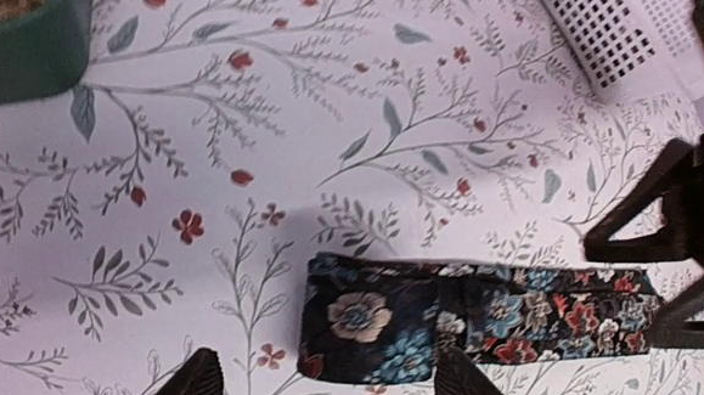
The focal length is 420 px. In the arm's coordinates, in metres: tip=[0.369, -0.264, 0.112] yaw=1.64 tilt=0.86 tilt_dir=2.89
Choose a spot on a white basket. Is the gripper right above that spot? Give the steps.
White basket: at (632, 38)
Spot straight below the gripper: (253, 336)
Error right in the image ≈ 0.287 m
Error up in the image ≈ 0.212 m
Image right, in the arm's axes = (cos(yaw), sin(yaw)) = (cos(1.64), sin(1.64)) = (-0.069, 0.998)
Image up, in the arm's axes = (-sin(yaw), cos(yaw)) = (-0.998, -0.069)
Move = error right · image right + error up · image up = 0.287 · (-0.069, 0.998) + 0.212 · (-0.998, -0.069) = (-0.231, 0.272) m
Target = tip + move = (0.369, -0.264) + (-0.231, 0.272) = (0.138, 0.008) m
Length of the move = √((-0.231)² + 0.272²) = 0.357 m
Lined up (within 0.02 m)? 0.357 ≥ 0.02, so no
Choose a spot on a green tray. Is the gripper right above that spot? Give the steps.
Green tray: at (28, 56)
Spot straight below the gripper: (253, 336)
Error right in the image ≈ -0.123 m
Error up in the image ≈ 0.113 m
Image right, in the arm's axes = (cos(yaw), sin(yaw)) = (cos(1.64), sin(1.64)) = (-0.069, 0.998)
Image up, in the arm's axes = (-sin(yaw), cos(yaw)) = (-0.998, -0.069)
Move = error right · image right + error up · image up = -0.123 · (-0.069, 0.998) + 0.113 · (-0.998, -0.069) = (-0.104, -0.131) m
Target = tip + move = (0.369, -0.264) + (-0.104, -0.131) = (0.265, -0.395) m
Length of the move = √((-0.104)² + (-0.131)²) = 0.167 m
Lined up (within 0.02 m)? 0.167 ≥ 0.02, so no
